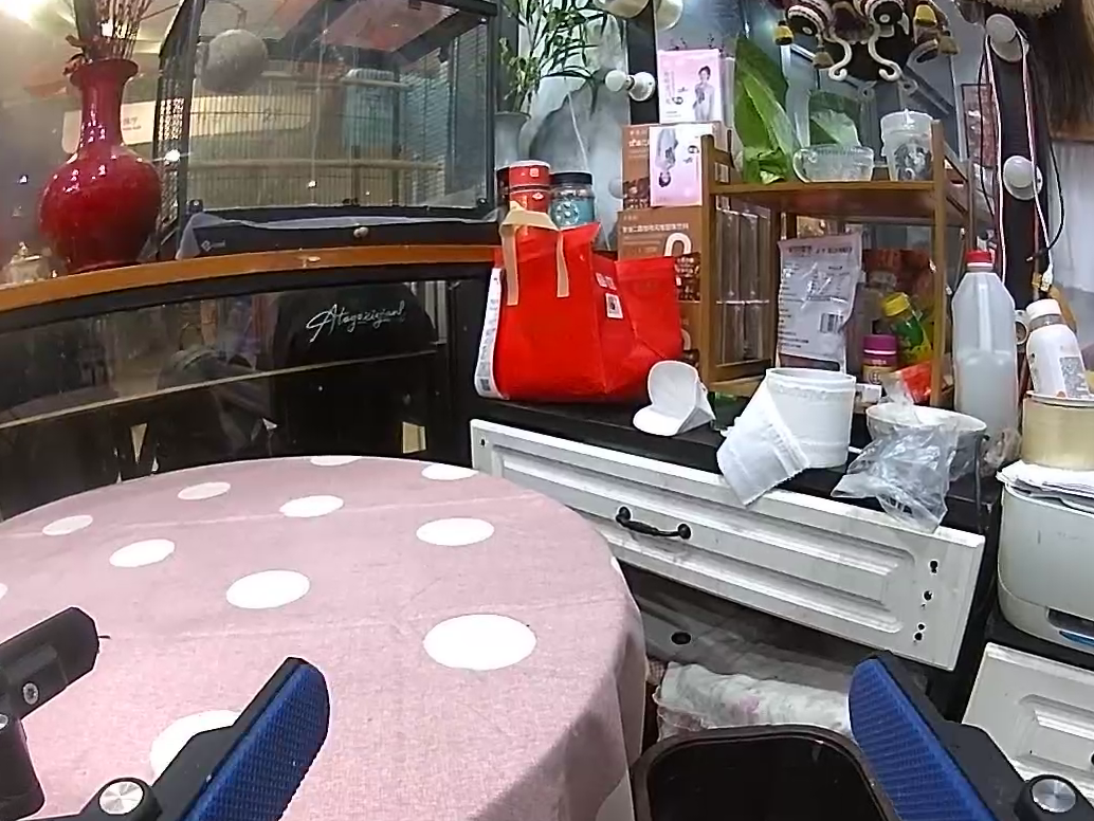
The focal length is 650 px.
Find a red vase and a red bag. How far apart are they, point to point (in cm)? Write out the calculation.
Red vase: pixel (103, 194), depth: about 74.0 cm
Red bag: pixel (579, 323), depth: about 89.4 cm
Gap across the image: about 79.5 cm
Depth gap = 89.4 - 74.0 = 15.4 cm
Total distance = sqrt(gap across the image^2 + depth gap^2) = sqrt(79.5^2 + 15.4^2) = 81.0 cm
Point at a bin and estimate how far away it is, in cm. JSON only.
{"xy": [737, 810], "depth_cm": 56.7}
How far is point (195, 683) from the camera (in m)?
0.333
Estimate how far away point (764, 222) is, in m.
1.111
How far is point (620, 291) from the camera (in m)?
0.905
